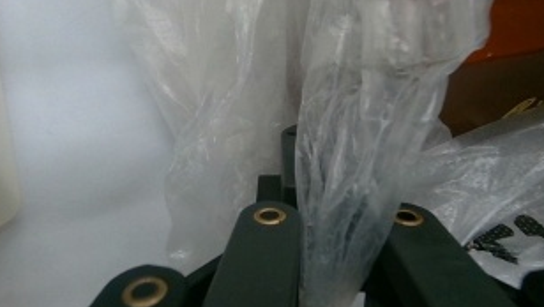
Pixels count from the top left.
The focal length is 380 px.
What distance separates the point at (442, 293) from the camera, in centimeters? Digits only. 5.7
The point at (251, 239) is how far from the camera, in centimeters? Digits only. 6.7
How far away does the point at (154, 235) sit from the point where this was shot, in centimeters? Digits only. 15.1
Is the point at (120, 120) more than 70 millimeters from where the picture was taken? Yes
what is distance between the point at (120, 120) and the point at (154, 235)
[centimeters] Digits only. 5.3
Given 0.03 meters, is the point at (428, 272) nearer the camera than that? No
